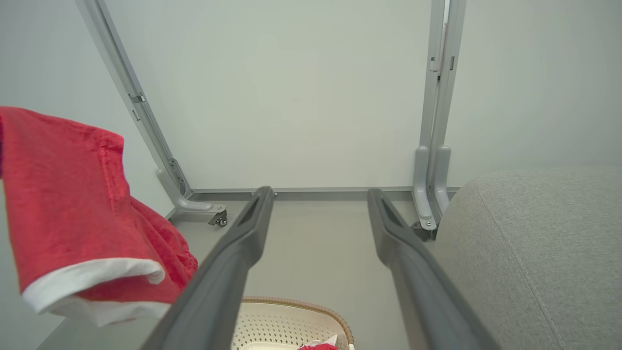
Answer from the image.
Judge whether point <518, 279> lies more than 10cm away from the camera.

Yes

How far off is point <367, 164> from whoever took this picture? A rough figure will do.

84cm

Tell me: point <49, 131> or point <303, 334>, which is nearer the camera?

Point <49, 131>

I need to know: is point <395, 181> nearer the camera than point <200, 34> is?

No

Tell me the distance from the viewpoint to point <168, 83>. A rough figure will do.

81cm

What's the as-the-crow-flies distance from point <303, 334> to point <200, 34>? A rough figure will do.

85cm

